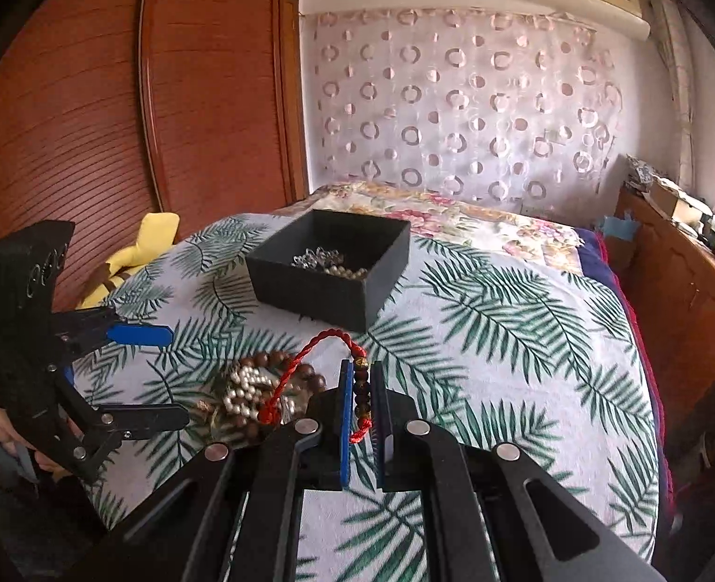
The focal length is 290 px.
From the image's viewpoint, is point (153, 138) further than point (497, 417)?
Yes

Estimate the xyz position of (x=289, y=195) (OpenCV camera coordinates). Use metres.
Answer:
(-0.356, -0.503, 1.437)

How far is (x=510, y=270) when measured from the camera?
1.062 feet

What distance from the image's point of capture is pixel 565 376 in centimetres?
19.1

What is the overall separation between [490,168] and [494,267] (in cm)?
180.5

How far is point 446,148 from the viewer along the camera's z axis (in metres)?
1.802

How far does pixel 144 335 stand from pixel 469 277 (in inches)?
13.09

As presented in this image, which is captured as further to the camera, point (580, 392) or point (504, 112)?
point (504, 112)

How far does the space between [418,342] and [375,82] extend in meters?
2.152

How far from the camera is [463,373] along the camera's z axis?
0.681ft

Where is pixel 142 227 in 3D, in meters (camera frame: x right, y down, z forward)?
(-0.520, -0.156, 0.545)

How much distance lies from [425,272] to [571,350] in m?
0.182

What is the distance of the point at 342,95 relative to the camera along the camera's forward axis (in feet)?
6.104

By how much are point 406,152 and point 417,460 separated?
218.5 centimetres

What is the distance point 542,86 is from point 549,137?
1.193ft

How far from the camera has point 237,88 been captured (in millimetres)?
907

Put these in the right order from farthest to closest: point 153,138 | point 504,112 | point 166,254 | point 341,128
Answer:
point 341,128, point 504,112, point 153,138, point 166,254

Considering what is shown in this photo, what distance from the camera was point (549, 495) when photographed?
0.148ft

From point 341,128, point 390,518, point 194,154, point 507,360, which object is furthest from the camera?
point 341,128

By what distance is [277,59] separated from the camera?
100.5cm

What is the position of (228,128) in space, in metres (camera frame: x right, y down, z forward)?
(-0.525, -0.664, 0.956)

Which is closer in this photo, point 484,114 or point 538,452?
point 538,452

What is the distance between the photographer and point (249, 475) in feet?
0.211
